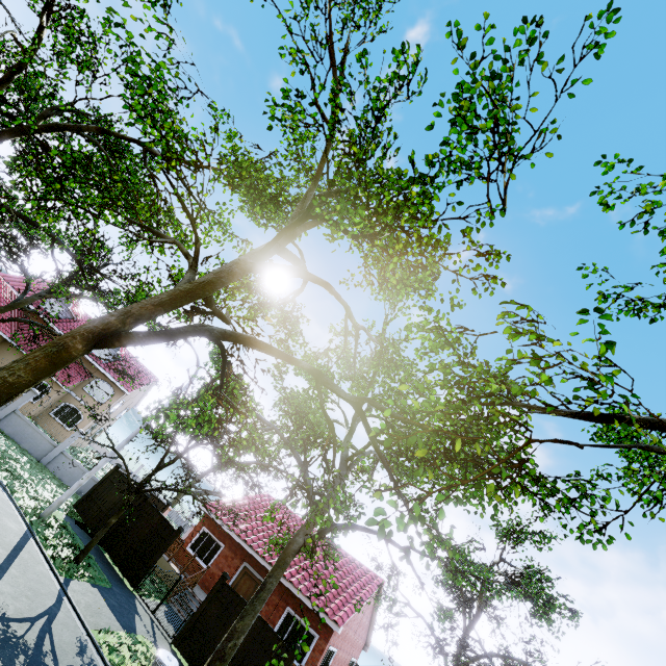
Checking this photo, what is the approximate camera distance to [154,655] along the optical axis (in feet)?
35.0

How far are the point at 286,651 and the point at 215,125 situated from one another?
639 inches

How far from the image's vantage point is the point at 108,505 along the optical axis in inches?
653

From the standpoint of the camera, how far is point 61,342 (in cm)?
532

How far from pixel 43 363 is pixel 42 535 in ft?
38.1

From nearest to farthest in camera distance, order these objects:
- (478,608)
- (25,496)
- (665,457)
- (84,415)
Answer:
(665,457) → (25,496) → (478,608) → (84,415)

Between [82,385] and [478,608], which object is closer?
[478,608]

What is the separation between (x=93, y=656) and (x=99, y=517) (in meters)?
9.13

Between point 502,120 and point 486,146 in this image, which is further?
point 486,146

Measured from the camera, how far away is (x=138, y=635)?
11047 millimetres

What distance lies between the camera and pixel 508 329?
157 inches

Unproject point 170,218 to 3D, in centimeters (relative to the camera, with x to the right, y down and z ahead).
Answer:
(-602, -425, 1230)

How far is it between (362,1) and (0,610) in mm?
15893

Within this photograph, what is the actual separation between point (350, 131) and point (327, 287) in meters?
4.01

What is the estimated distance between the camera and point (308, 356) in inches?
636

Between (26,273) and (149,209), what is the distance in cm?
1638

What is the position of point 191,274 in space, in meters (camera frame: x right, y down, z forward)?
(-3.33, -1.39, 7.86)

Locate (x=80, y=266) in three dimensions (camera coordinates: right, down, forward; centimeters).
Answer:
(-1024, -268, 1352)

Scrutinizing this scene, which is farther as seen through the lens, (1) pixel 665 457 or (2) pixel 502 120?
(1) pixel 665 457

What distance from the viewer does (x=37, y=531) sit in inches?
483

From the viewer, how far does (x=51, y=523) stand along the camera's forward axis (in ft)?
44.1

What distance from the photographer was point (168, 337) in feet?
20.4

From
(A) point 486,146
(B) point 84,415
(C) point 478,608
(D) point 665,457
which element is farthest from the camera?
(B) point 84,415
